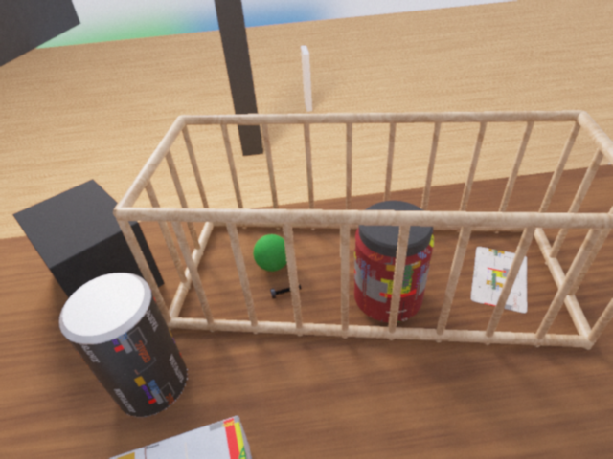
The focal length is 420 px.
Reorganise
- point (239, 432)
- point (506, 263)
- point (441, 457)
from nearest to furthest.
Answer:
point (239, 432) < point (441, 457) < point (506, 263)

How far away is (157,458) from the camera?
0.953ft

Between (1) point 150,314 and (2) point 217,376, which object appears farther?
(2) point 217,376

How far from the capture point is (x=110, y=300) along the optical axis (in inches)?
12.44

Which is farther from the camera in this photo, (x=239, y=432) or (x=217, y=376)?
(x=217, y=376)

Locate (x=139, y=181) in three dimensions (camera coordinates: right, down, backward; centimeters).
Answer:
(-14.6, -4.2, -36.8)

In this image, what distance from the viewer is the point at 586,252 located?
317 millimetres

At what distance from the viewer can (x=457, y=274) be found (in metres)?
0.346

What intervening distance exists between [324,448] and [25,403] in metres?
0.279

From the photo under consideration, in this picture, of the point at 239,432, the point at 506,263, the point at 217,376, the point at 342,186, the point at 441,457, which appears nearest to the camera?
the point at 239,432

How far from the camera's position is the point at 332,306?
0.451 metres

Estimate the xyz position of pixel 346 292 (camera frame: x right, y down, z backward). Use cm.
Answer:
(3.5, 5.6, -37.4)

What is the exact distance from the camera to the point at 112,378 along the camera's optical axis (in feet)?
1.063

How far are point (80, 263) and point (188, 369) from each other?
14.5cm

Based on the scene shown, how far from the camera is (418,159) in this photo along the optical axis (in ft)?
7.624

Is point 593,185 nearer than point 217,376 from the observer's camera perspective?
No

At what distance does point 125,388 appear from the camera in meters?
0.335

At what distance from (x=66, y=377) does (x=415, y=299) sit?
0.346 meters

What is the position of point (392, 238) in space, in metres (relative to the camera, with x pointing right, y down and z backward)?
(0.075, 0.008, -0.366)

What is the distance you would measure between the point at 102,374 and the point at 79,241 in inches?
5.81

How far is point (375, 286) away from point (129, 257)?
25.5cm

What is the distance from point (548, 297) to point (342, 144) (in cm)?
212.3

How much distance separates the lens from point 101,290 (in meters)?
0.324
